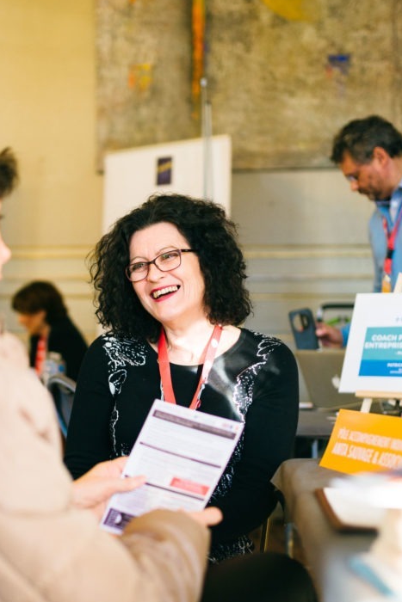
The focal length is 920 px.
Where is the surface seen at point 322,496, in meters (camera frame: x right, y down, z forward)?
(0.20, 0.32, 1.51)

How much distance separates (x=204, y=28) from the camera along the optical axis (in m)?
5.29

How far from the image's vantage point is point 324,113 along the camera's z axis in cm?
526

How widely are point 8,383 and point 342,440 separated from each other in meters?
0.91

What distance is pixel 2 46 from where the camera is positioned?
5.47m

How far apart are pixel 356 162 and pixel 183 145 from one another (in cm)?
129

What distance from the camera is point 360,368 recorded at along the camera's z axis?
80.1 inches

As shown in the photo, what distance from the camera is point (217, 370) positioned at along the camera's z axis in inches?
83.7

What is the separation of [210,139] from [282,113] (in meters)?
0.70

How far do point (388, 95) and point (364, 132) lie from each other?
1637 millimetres

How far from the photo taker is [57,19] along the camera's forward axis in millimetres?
5445

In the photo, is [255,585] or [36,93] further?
[36,93]

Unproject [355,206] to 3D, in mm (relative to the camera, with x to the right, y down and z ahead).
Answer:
(880, -535, 5289)

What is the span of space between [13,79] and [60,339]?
5.47 feet

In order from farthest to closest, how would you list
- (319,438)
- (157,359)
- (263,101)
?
(263,101), (319,438), (157,359)

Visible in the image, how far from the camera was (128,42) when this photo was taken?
17.6ft

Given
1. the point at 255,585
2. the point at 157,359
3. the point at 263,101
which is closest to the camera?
the point at 255,585

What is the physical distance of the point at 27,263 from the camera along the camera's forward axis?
5.46 m

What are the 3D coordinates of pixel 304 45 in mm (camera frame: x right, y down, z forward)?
(583, -1450, 5273)

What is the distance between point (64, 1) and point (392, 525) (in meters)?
4.93

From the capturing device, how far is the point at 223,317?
7.45 feet

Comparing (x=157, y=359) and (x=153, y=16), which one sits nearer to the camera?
(x=157, y=359)

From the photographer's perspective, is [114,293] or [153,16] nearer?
[114,293]
